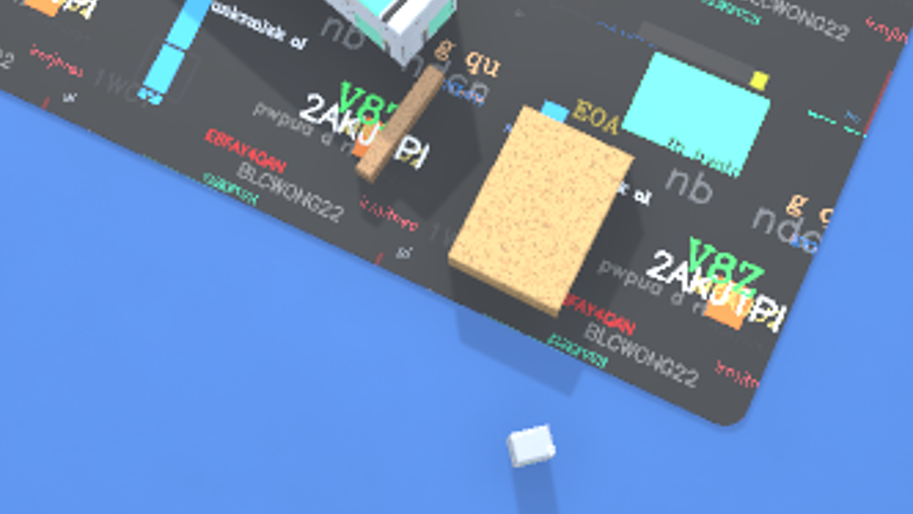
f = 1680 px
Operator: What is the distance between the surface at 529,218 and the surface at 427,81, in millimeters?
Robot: 80mm
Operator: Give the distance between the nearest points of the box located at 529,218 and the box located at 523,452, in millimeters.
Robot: 51mm
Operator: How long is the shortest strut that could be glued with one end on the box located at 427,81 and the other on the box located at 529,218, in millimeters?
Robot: 40mm
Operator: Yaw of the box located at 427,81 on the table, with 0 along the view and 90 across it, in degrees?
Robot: 35°
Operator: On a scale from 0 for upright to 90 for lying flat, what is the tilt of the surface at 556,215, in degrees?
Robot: 90°
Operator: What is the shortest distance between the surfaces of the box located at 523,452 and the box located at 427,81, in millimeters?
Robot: 131mm
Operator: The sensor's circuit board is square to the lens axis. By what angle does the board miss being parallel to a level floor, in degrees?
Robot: 9°
